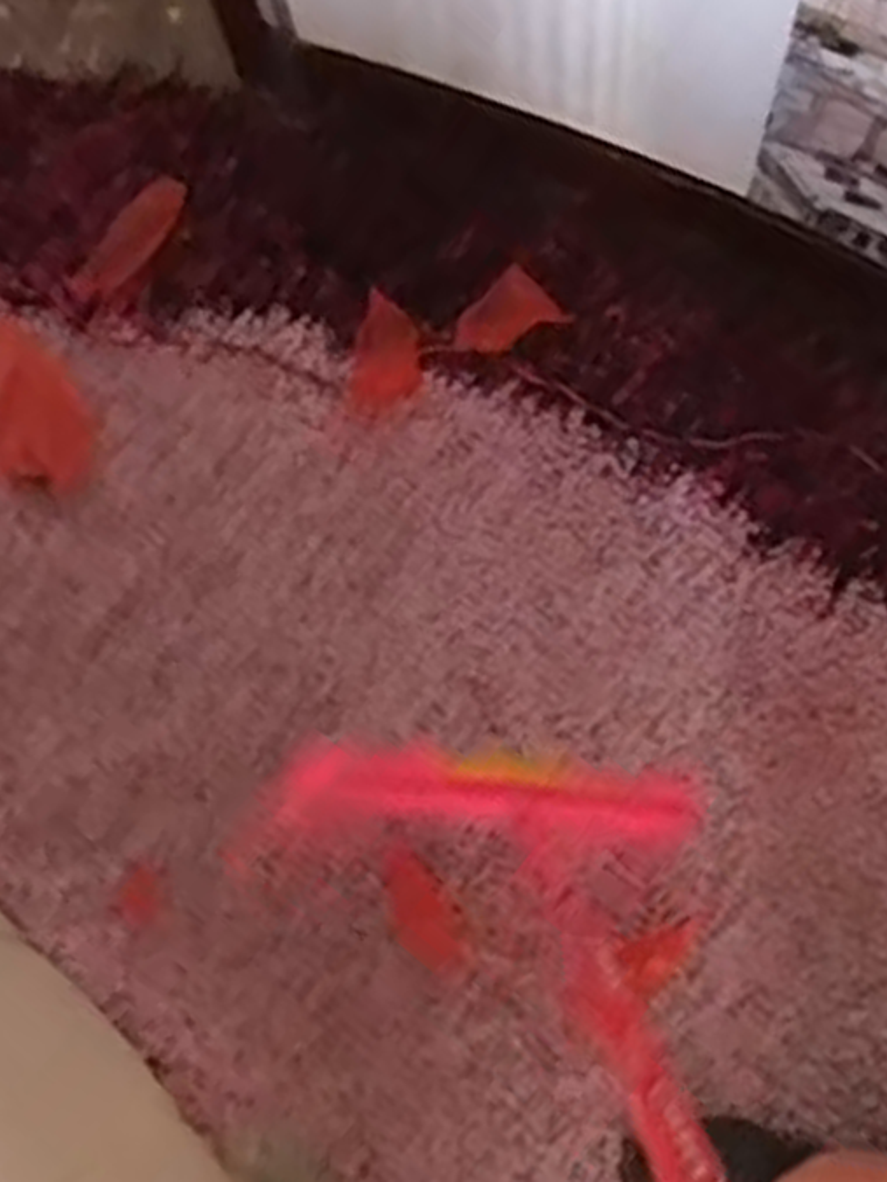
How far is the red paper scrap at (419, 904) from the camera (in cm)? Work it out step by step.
Edges: (391, 850), (452, 973)
True size ≈ 11.6 cm
Apparent size = √((452 − 391)² + (973 − 850)²) = 137 px
Focal length ≈ 1390 px
Depth = focal length × true size ÷ apparent size = 1390 × 11.6 ÷ 137 = 117.7 cm
